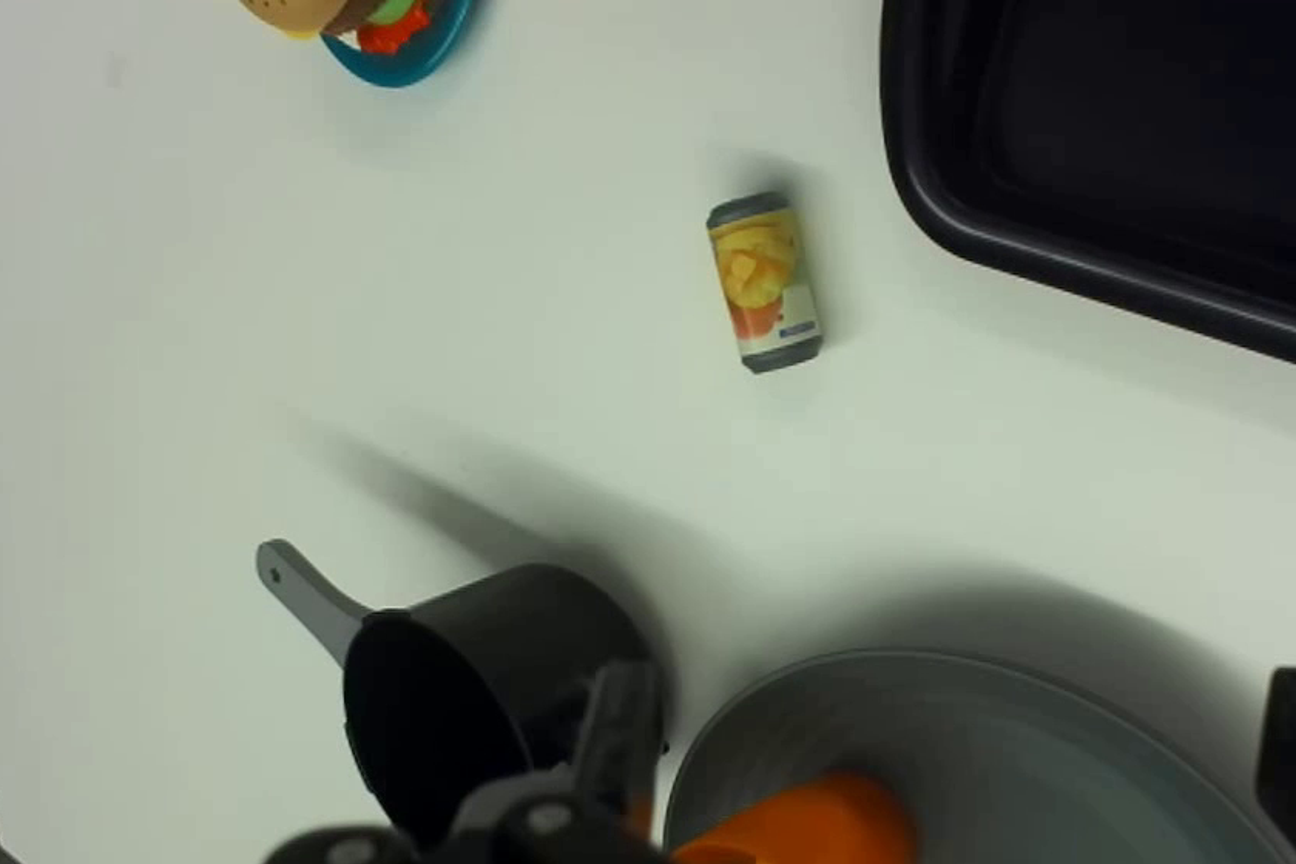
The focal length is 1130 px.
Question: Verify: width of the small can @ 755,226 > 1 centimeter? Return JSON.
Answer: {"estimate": true}

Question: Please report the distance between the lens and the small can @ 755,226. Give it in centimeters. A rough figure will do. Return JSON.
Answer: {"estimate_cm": 35}

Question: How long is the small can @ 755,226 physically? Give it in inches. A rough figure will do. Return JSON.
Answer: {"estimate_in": 2}

